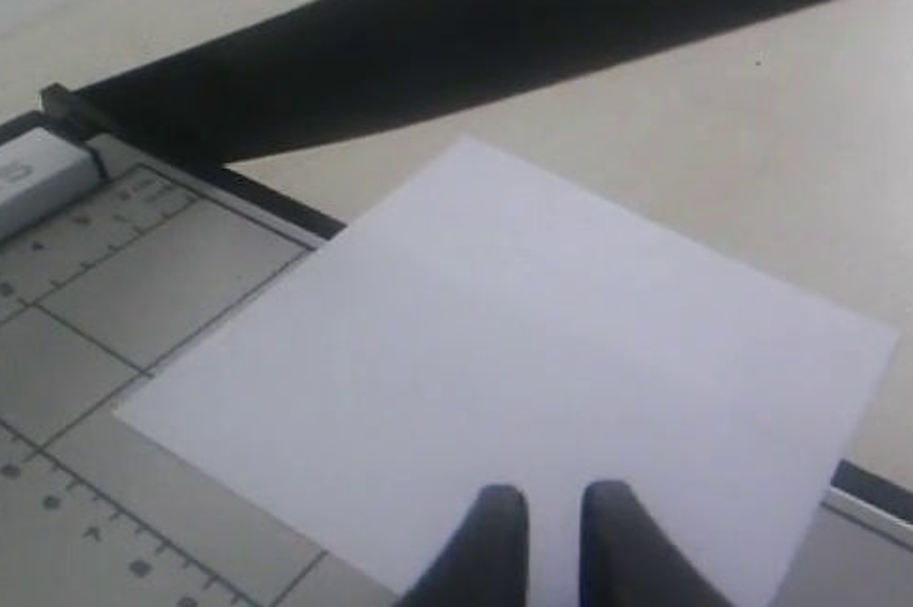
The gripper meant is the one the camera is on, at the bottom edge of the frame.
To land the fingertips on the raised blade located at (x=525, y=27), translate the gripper 0.6 cm left, 6.7 cm up and 3.9 cm forward.
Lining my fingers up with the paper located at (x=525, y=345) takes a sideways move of 0.8 cm left.
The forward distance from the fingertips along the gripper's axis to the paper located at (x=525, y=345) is 7.2 cm.
